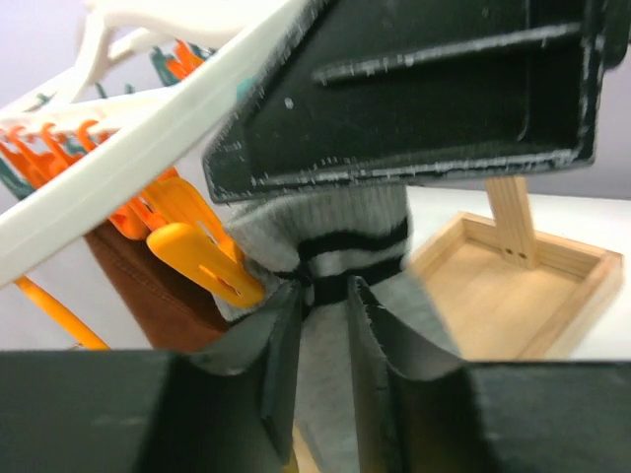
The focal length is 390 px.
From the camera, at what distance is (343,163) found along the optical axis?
82 millimetres

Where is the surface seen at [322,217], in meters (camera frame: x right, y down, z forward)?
(0.002, -0.007, 0.137)

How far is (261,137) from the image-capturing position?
3.32 inches

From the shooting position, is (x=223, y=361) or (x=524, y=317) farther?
(x=524, y=317)

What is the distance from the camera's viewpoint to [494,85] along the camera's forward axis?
75 mm

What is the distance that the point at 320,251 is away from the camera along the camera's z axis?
0.15 m

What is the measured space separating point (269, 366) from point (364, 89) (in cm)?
6.1

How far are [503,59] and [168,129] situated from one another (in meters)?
0.08

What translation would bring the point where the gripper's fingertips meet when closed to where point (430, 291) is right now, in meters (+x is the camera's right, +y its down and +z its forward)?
(0.169, 0.064, 0.425)

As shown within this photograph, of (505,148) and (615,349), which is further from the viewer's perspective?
(615,349)

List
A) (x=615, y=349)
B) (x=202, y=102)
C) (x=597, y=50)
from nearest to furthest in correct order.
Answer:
(x=597, y=50) → (x=202, y=102) → (x=615, y=349)

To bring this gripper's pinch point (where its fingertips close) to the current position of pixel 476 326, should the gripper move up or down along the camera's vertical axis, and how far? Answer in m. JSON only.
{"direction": "down", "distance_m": 0.098}

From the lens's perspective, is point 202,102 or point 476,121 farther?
point 202,102

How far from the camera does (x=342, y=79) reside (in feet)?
0.26

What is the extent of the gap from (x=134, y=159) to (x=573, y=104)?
0.344 ft

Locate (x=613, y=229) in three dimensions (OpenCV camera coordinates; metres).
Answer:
(0.407, -0.009, 0.520)

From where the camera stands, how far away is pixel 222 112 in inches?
4.16

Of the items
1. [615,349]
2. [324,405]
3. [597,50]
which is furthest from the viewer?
[615,349]

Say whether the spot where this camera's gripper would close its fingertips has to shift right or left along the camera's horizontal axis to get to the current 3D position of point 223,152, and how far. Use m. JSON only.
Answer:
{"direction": "left", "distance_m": 0.022}

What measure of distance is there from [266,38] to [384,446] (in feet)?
0.33

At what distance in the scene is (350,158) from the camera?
0.08m

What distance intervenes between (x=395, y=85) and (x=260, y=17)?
5.2 centimetres

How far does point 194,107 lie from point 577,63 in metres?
0.09

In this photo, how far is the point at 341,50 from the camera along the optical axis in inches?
3.03

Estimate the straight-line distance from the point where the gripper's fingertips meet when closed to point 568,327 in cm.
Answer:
38.2

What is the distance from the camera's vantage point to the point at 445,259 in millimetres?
606

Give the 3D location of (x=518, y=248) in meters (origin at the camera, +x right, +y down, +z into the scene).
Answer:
(0.273, 0.018, 0.518)
